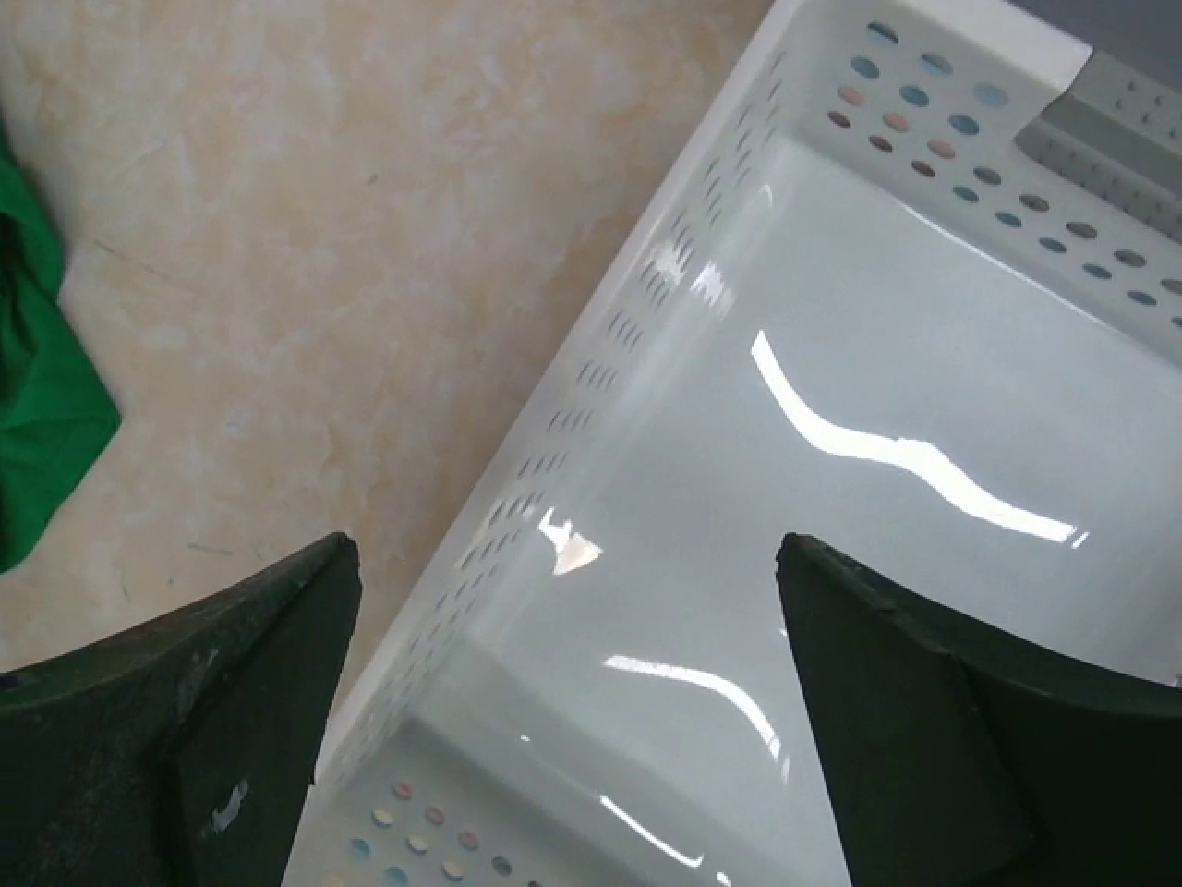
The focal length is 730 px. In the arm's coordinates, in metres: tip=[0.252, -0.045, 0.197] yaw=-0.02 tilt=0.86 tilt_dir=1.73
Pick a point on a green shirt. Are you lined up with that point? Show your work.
Green shirt: at (60, 420)
Spot straight below the gripper: (637, 497)
Offset right in the picture: about -0.302 m
Offset up in the picture: about 0.026 m
Picture right, in the arm's axes = (cos(yaw), sin(yaw)) = (cos(-0.02), sin(-0.02)) = (1.000, -0.020)
Picture up, in the arm's axes = (-sin(yaw), cos(yaw)) = (0.020, 1.000)
Move = offset right * picture right + offset up * picture up = -0.302 * (1.000, -0.020) + 0.026 * (0.020, 1.000) = (-0.301, 0.032) m
Target = tip + move = (0.252, -0.045) + (-0.301, 0.032) = (-0.049, -0.013) m
Length of the move = sqrt((-0.301)^2 + 0.032^2) = 0.303 m
Lined up (within 0.02 m)? 0.303 >= 0.02, so no
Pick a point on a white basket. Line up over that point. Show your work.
White basket: at (863, 333)
Spot straight below the gripper: (637, 497)
Offset right in the picture: about 0.076 m
Offset up in the picture: about 0.058 m
Picture right, in the arm's axes = (cos(yaw), sin(yaw)) = (cos(-0.02), sin(-0.02)) = (1.000, -0.020)
Picture up, in the arm's axes = (-sin(yaw), cos(yaw)) = (0.020, 1.000)
Move = offset right * picture right + offset up * picture up = 0.076 * (1.000, -0.020) + 0.058 * (0.020, 1.000) = (0.077, 0.056) m
Target = tip + move = (0.252, -0.045) + (0.077, 0.056) = (0.329, 0.011) m
Length of the move = sqrt(0.077^2 + 0.056^2) = 0.095 m
Lined up already (within 0.02 m)? 0.095 >= 0.02, so no
